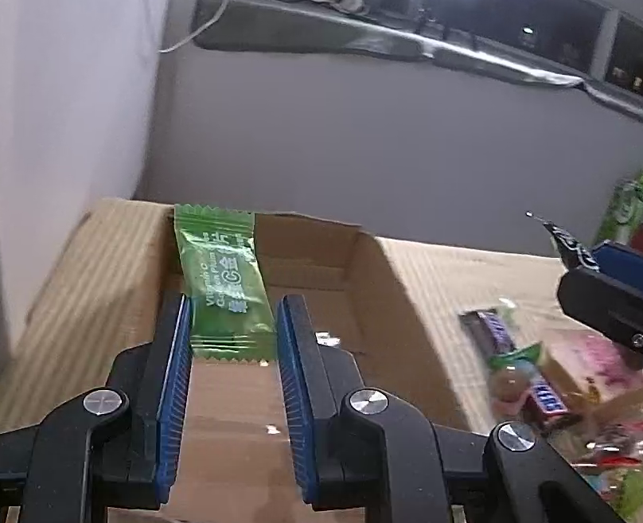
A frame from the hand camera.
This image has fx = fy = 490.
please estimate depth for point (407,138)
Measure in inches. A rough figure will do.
35 inches.
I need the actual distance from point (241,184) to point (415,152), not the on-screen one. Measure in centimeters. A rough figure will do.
33 centimeters.
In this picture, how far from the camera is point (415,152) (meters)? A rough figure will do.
0.91 meters.
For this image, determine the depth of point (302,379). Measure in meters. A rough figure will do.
0.09 meters.
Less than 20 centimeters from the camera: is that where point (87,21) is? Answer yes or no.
No.
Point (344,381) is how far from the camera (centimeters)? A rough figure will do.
9 centimeters.
